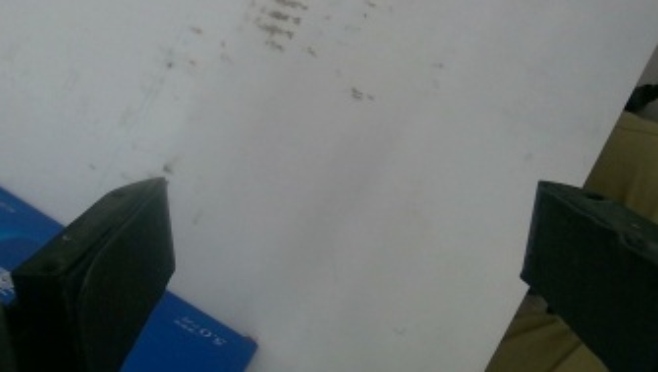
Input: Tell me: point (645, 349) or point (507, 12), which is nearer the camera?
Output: Point (645, 349)
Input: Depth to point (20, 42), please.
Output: 31 centimetres
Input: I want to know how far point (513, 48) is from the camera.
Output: 30 centimetres
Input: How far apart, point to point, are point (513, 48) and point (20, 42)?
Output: 36 centimetres
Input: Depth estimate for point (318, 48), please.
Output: 30 centimetres
